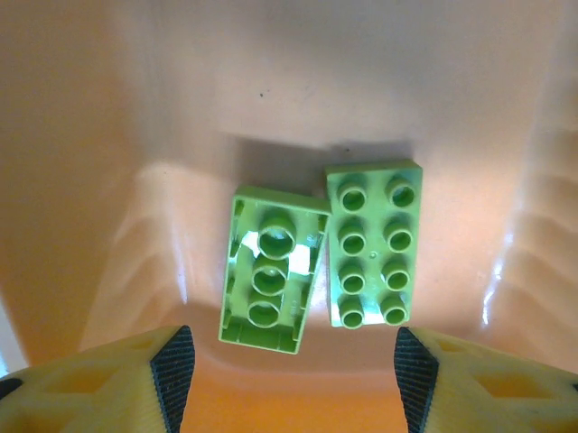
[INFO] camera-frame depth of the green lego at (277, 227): 5 in.
